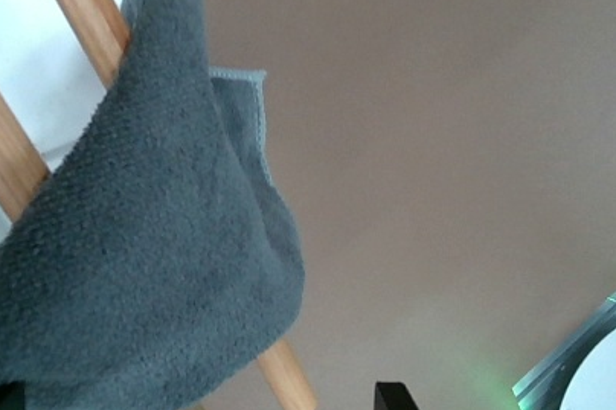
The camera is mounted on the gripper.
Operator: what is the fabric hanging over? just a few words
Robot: a wooden rack or frame
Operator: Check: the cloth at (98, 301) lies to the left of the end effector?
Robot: yes
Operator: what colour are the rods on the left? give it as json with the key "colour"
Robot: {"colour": "light brown"}
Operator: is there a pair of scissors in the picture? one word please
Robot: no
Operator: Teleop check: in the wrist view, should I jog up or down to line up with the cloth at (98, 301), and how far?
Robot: 3.1cm up
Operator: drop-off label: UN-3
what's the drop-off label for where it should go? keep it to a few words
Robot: UN-3
